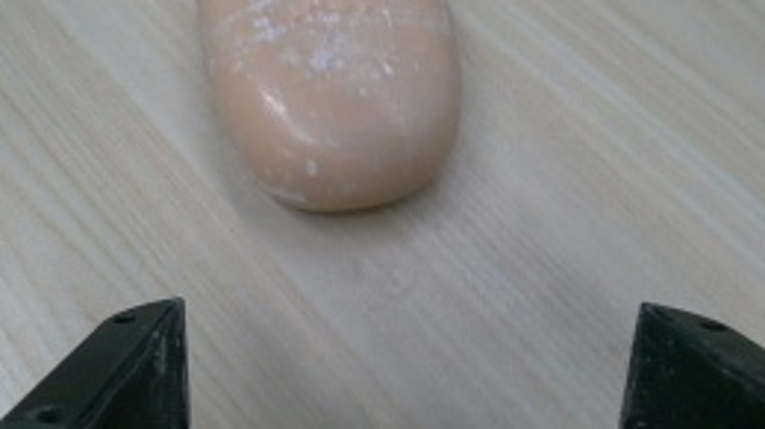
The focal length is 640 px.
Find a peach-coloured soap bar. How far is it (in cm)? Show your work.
Position in the image: (328, 63)
Opposite edges: (207, 76), (457, 76)
Apparent span = 457 - 207 = 250 px
True span ≈ 5.5 cm
Distance = focal length * true span / apparent span = 640 * 5.5 / 250 = 14.1 cm
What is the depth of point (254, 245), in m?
0.151
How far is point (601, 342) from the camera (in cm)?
14.9
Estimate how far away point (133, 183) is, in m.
0.154
